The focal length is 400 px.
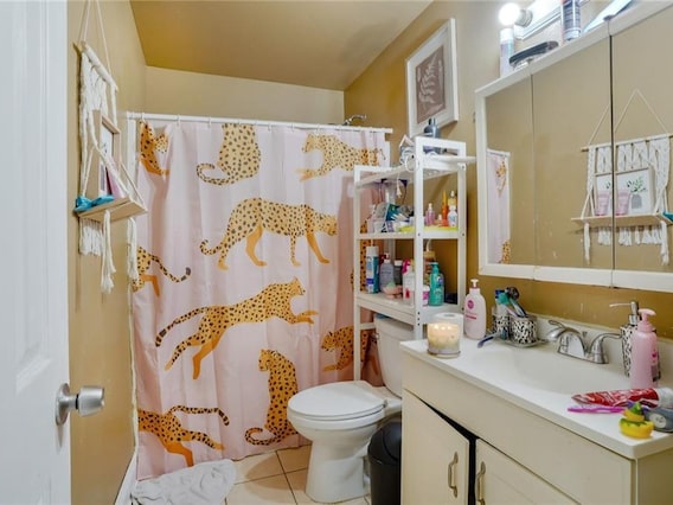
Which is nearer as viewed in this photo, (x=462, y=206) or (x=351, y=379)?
(x=462, y=206)

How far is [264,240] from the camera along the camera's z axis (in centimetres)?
224

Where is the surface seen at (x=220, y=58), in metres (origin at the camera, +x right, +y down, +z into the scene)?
(-0.74, -1.25, 2.60)

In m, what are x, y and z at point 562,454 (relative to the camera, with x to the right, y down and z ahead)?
(0.47, 0.42, 0.82)

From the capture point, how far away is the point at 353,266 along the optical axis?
236 centimetres

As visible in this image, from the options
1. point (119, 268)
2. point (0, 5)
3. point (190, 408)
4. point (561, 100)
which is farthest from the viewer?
point (190, 408)

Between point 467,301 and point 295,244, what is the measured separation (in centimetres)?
110

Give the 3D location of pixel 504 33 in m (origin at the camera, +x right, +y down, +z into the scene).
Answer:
(0.63, -0.82, 1.49)

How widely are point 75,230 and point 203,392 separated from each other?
1309 millimetres

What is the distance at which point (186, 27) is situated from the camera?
2.24m

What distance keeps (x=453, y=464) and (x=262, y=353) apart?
1.35 metres

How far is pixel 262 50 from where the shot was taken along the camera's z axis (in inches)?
97.8

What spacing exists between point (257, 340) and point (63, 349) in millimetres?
1574

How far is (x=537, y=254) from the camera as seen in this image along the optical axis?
1.38 m

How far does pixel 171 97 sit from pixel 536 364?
8.95 ft

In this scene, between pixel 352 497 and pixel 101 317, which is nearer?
pixel 101 317

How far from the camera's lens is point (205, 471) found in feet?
6.74

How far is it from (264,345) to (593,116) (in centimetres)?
184

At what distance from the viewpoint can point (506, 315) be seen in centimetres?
143

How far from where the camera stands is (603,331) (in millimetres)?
1194

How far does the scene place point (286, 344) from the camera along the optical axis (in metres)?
2.31

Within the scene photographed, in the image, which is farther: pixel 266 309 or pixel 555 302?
pixel 266 309

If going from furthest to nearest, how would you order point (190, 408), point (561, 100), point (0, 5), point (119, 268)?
point (190, 408) > point (119, 268) > point (561, 100) > point (0, 5)
